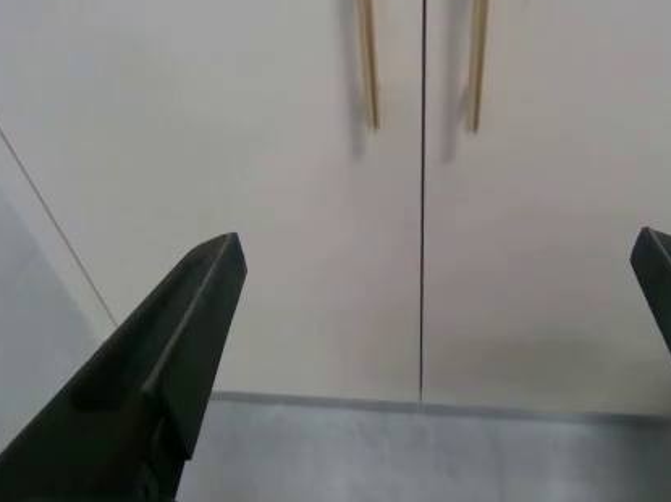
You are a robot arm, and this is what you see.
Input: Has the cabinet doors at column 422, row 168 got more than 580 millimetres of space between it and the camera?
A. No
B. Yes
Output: A
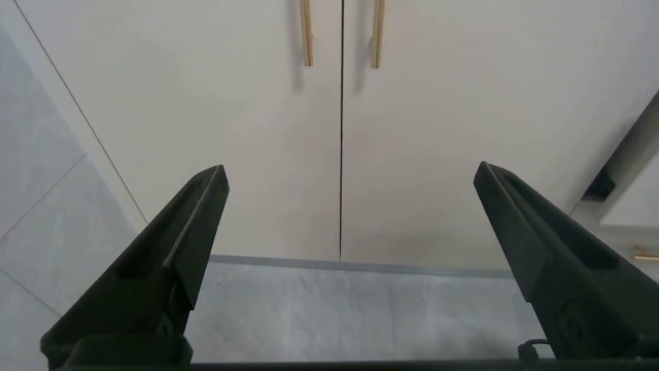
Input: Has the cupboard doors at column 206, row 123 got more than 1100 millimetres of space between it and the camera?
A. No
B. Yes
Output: A
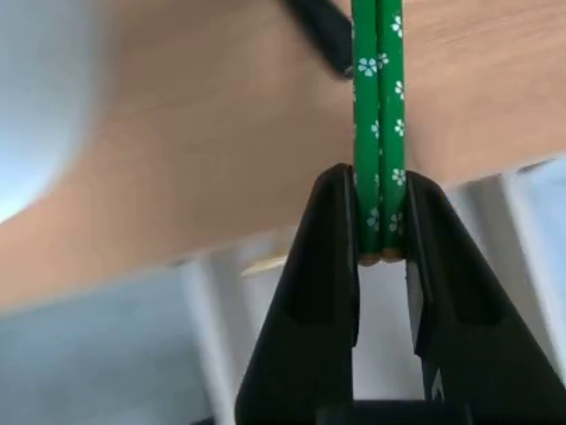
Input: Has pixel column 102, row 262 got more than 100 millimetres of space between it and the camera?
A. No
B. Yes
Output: B
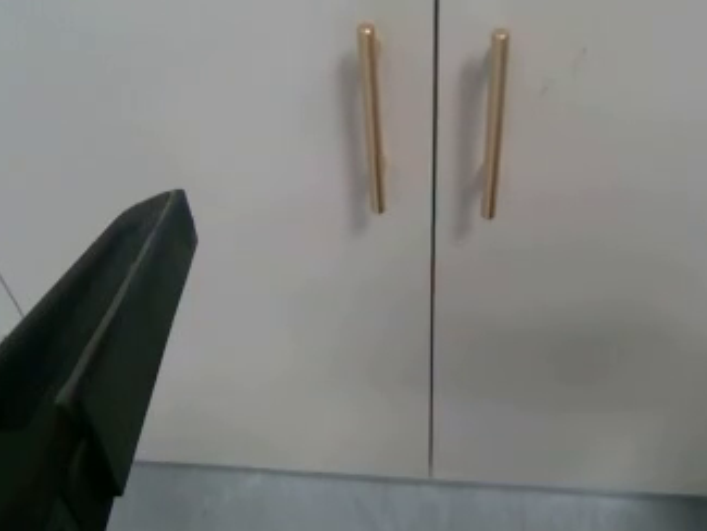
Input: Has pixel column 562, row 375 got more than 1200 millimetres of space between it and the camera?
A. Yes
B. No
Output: B
